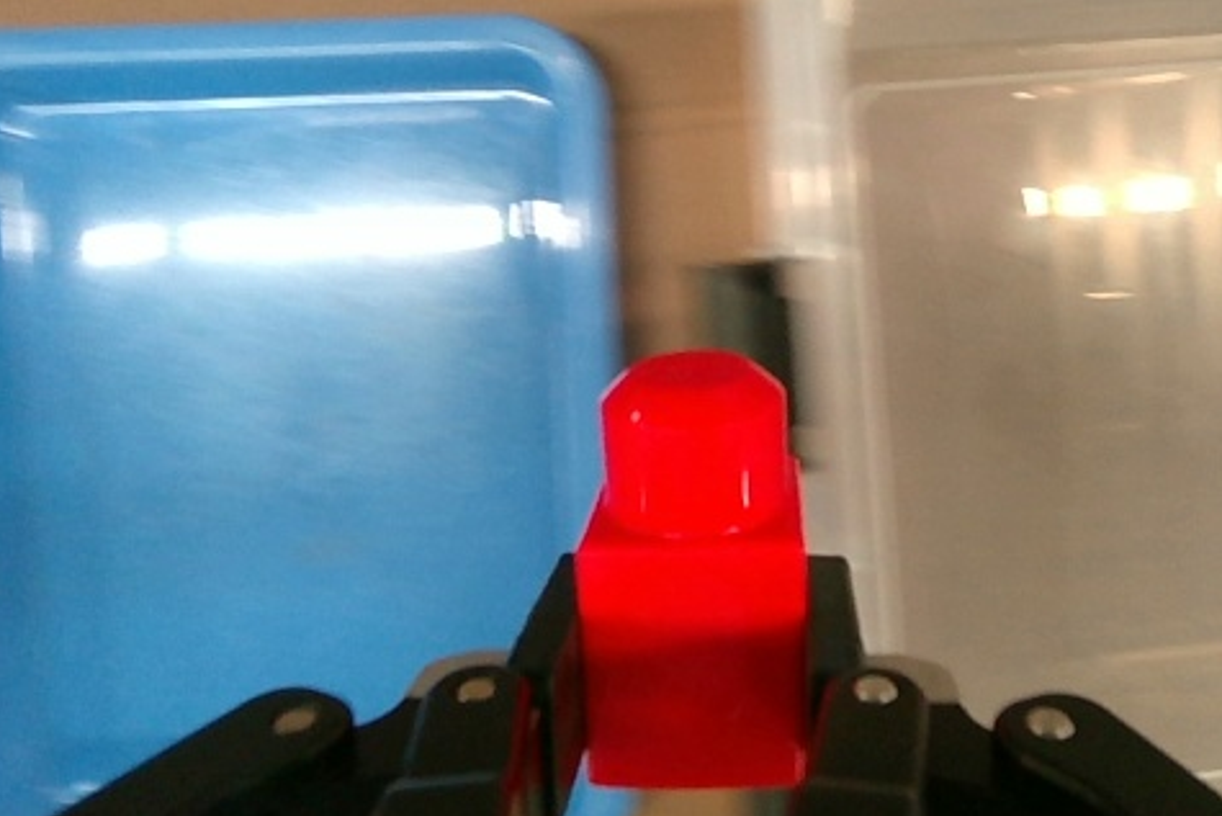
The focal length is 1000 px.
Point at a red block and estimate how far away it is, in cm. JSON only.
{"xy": [693, 547], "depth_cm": 13.2}
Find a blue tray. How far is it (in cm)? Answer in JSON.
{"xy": [276, 328], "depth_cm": 39.8}
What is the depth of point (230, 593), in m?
0.400
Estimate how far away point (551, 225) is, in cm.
40.2
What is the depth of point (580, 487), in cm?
39.9
